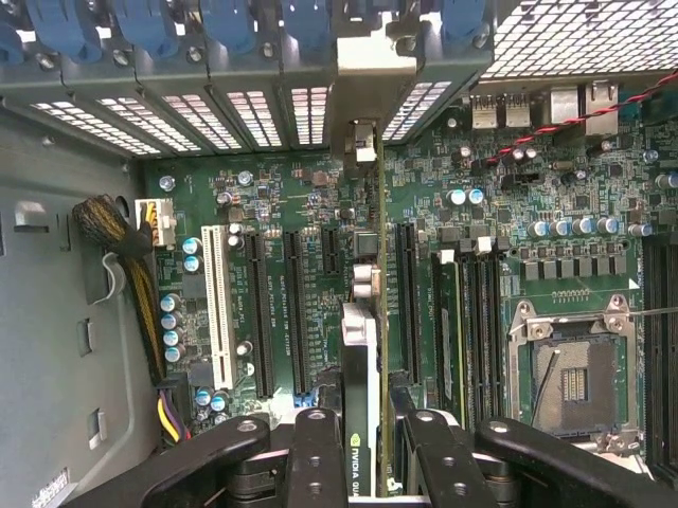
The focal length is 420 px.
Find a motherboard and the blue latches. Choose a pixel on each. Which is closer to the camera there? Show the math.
Motherboard: pixel (318, 201), depth ≈ 22.7 cm
Blue latches: pixel (138, 23), depth ≈ 10.2 cm
Depths: 10.2 < 22.7
Closer: blue latches
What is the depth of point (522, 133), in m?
0.23
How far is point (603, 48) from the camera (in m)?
0.17
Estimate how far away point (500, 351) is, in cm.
23.4
